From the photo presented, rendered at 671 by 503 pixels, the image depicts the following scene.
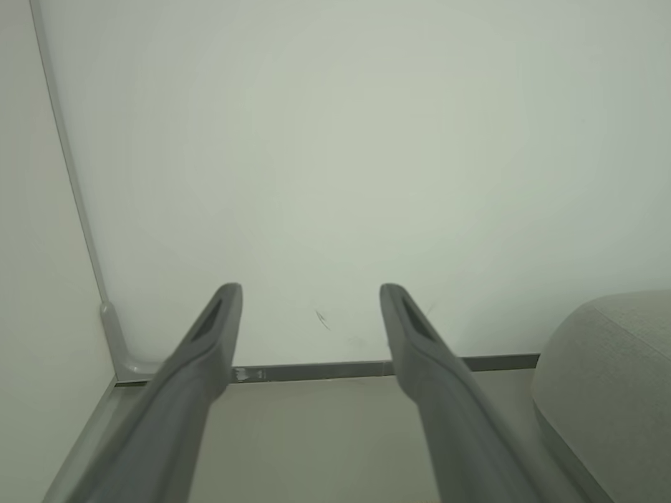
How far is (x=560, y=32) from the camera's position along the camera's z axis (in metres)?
0.665

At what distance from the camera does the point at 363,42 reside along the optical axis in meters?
0.647

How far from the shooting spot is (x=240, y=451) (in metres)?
0.695

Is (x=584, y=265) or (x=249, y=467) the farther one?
(x=584, y=265)

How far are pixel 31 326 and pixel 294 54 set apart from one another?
2.144 ft

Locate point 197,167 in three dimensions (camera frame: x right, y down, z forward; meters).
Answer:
(-0.280, -0.170, 0.701)

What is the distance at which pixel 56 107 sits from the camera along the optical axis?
24.60 inches

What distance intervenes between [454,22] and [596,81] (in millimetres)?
316

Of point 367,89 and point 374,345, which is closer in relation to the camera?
point 367,89

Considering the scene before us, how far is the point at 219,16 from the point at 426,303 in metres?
0.737

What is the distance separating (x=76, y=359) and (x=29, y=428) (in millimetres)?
163

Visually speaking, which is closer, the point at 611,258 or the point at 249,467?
the point at 249,467

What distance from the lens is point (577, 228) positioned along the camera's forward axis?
2.703 feet

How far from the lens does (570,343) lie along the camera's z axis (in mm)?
621

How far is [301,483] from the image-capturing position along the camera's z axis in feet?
2.095

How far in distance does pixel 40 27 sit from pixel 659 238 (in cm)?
138.5

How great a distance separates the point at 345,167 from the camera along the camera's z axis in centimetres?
72.7

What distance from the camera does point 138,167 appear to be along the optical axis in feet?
2.261

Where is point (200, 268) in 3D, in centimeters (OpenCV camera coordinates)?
(-30.7, 3.9, 77.4)

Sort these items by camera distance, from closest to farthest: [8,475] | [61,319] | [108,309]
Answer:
[8,475]
[61,319]
[108,309]

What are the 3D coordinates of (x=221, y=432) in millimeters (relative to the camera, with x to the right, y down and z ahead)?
(-252, 403, 736)

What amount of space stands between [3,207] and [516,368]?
1.181 meters

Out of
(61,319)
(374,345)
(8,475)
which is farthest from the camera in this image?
(374,345)
